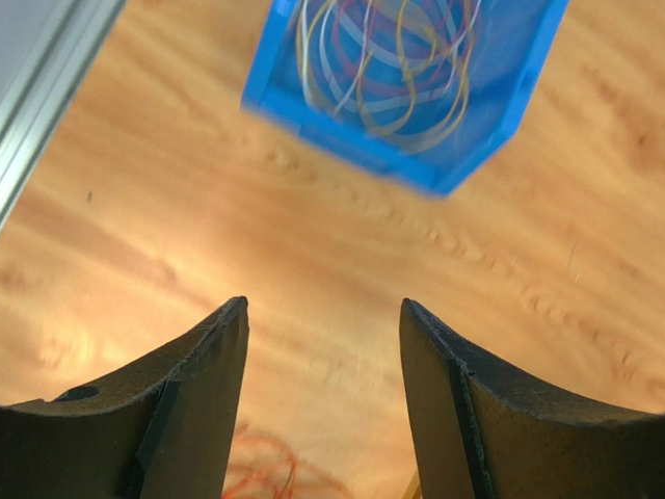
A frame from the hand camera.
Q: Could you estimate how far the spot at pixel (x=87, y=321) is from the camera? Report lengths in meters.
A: 0.318 meters.
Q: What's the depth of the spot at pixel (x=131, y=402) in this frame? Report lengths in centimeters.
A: 6.4 centimeters.
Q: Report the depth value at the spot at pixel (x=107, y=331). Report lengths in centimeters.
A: 32.2 centimeters.
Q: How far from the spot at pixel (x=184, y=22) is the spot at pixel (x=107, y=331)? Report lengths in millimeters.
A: 231 millimeters.
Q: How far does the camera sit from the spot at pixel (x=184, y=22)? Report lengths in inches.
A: 12.7 inches.
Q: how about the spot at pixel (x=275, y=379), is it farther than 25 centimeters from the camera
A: Yes.
